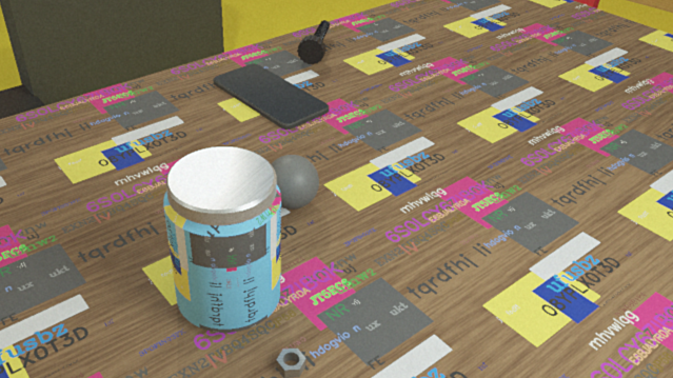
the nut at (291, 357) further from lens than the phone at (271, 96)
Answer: nope
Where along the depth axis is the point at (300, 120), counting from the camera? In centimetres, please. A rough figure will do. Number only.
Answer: 76
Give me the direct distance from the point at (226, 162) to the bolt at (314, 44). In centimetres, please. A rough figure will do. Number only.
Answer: 44
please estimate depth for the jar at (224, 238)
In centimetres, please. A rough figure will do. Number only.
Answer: 44
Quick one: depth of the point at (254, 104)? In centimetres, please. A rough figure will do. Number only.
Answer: 78
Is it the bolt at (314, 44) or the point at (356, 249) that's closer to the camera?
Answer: point at (356, 249)
